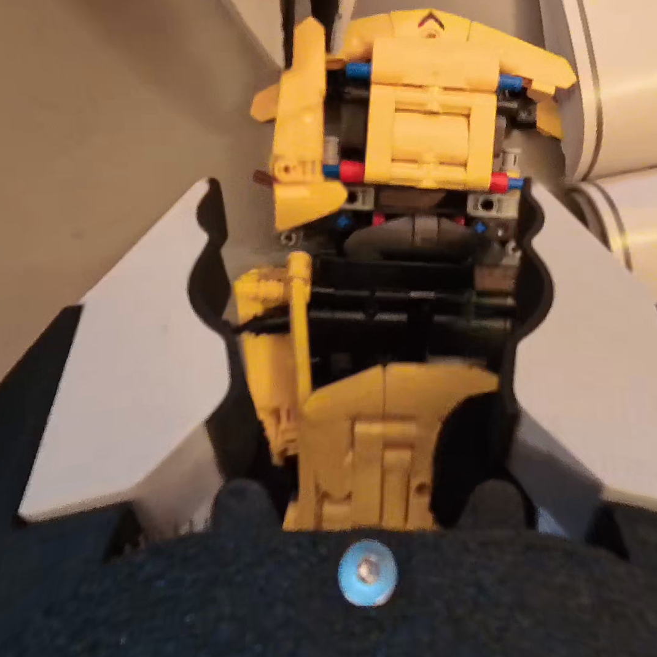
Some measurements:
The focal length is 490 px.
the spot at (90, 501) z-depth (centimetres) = 7
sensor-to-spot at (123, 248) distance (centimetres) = 20
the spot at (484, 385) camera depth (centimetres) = 14
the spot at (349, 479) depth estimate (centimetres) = 15
